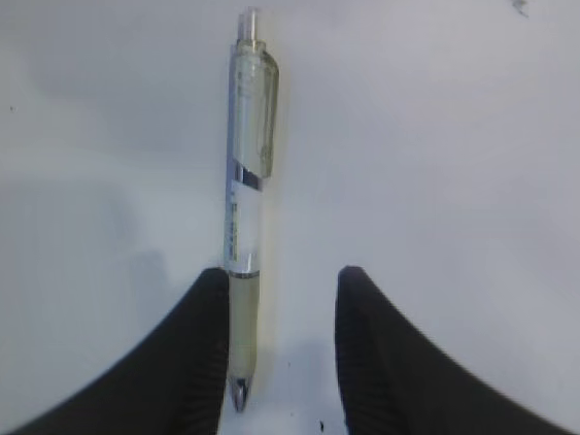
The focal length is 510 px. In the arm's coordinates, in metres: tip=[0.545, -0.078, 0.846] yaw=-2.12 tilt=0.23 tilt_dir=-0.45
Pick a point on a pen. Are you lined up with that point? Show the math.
Pen: pixel (245, 209)
Spot straight below the gripper: (286, 229)
Error right in the image ≈ -0.015 m
Error up in the image ≈ 0.009 m
Image right, in the arm's axes = (cos(yaw), sin(yaw)) = (cos(-2.12), sin(-2.12)) = (-0.522, -0.853)
Image up, in the arm's axes = (-sin(yaw), cos(yaw)) = (0.853, -0.522)
Move = error right · image right + error up · image up = -0.015 · (-0.522, -0.853) + 0.009 · (0.853, -0.522) = (0.016, 0.008) m
Target = tip + move = (0.545, -0.078) + (0.016, 0.008) = (0.561, -0.070) m
Distance to move = √(0.016² + 0.008²) = 0.018 m
Lined up (within 0.02 m)? 0.018 < 0.02, so yes
